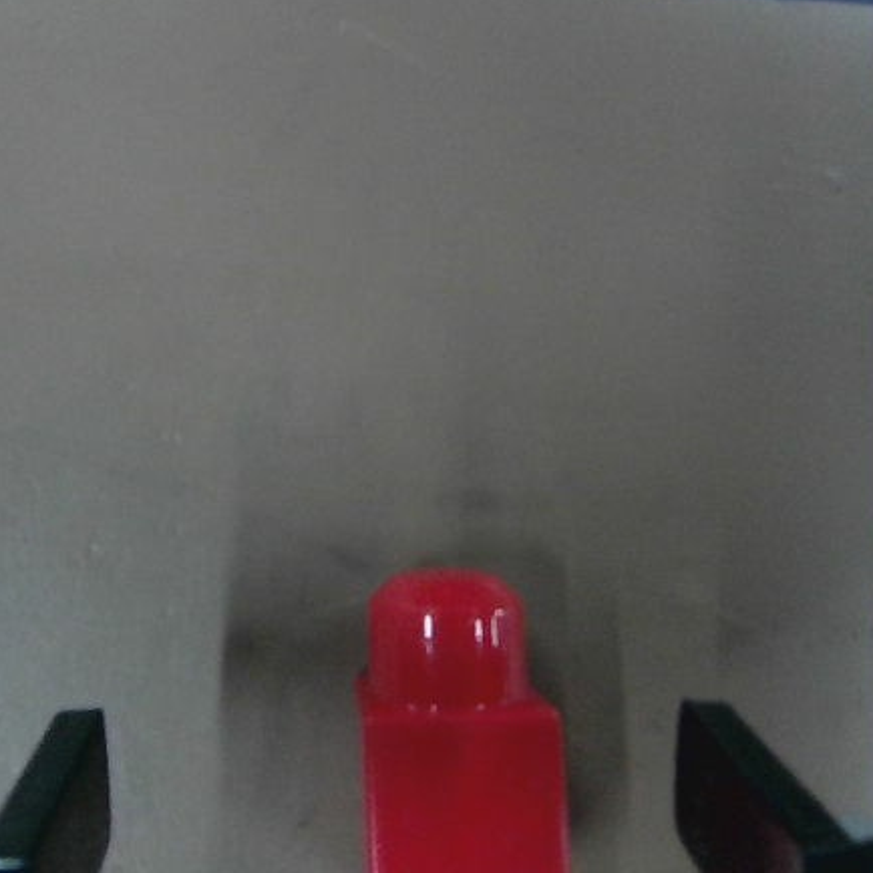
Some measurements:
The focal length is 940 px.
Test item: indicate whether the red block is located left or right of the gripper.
Right
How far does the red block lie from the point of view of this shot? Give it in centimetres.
Roughly 14.8 cm
